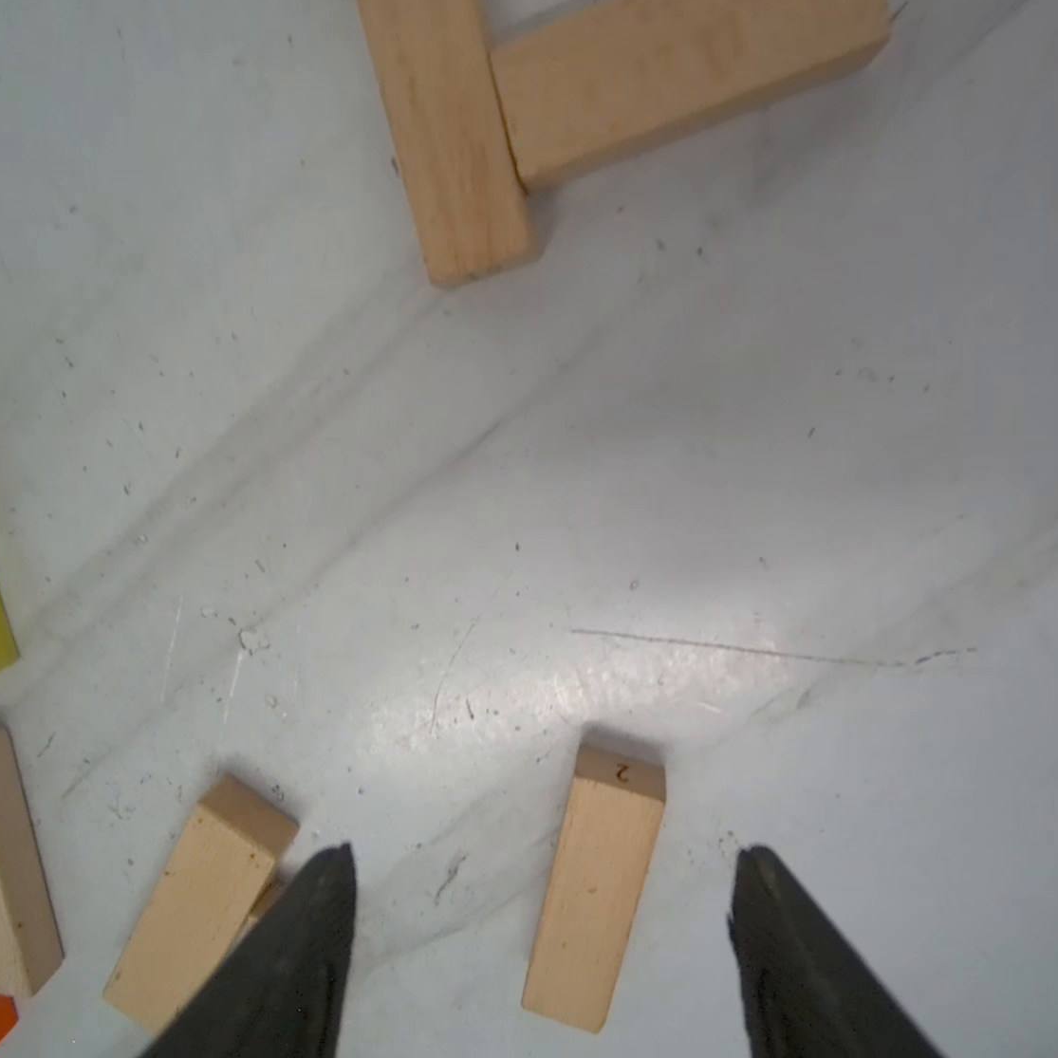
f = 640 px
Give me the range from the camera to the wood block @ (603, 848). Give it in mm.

167 mm

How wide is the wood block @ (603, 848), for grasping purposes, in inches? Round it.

1 in

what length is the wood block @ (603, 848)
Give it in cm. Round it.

8 cm

